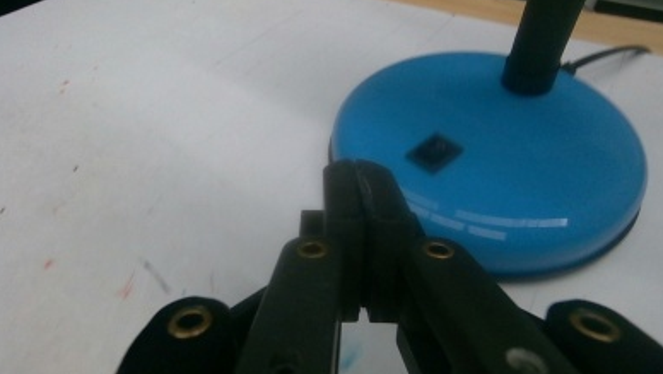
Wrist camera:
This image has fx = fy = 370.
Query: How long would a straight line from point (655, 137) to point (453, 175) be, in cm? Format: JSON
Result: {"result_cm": 12.8}
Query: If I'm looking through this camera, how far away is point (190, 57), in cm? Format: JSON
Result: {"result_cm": 28.2}
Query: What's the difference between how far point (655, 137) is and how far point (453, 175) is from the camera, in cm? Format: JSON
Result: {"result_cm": 4.4}
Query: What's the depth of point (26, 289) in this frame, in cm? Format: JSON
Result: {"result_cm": 15.5}
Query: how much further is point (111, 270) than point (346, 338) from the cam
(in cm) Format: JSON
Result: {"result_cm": 2.5}
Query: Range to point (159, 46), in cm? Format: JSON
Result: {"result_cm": 29.7}
